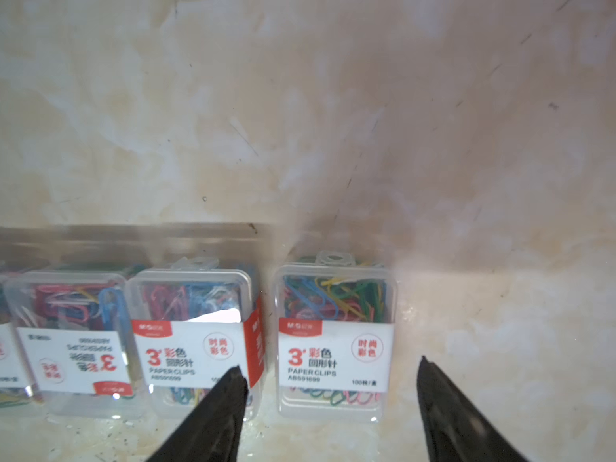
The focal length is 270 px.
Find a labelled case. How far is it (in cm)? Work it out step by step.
Position in the image: (333, 295)
Endpoints: (279, 333), (392, 339)
Apparent size = sqrt((392 - 279)**2 + (339 - 333)**2) = 113 px
Real size ~ 4.7 cm
Distance from the camera = focal length * real size / apparent size = 270 * 4.7 / 113 = 11.2 cm
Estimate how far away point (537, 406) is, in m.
0.147
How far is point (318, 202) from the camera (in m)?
0.122
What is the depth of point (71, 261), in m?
0.136
